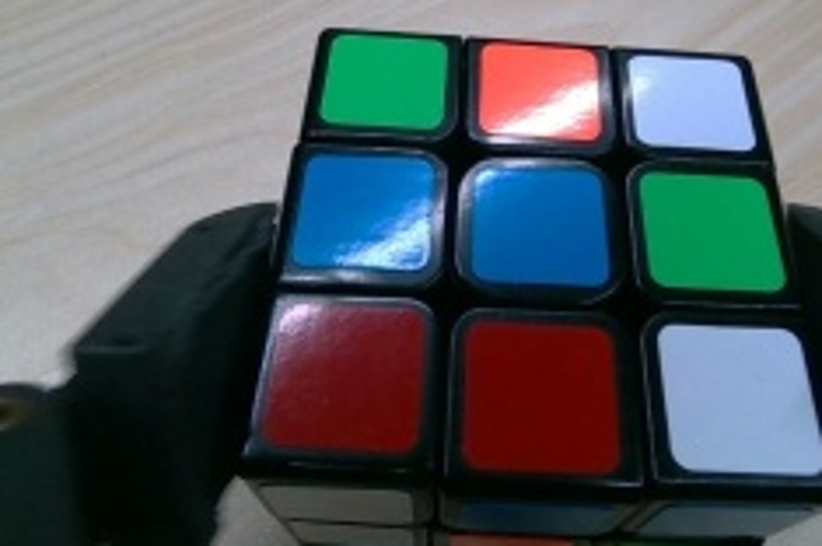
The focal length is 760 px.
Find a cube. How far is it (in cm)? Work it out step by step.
Position in the image: (540, 414)
Endpoints: (278, 293), (798, 326)
Size in the image = √((798 − 278)² + (326 − 293)²) = 521 px
Physical size ≈ 5.0 cm
Depth = focal length × physical size ÷ size in the image = 760 × 5.0 ÷ 521 = 7.3 cm
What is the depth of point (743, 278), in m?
0.075
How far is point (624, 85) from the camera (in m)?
0.087
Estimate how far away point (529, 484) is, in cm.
6.5
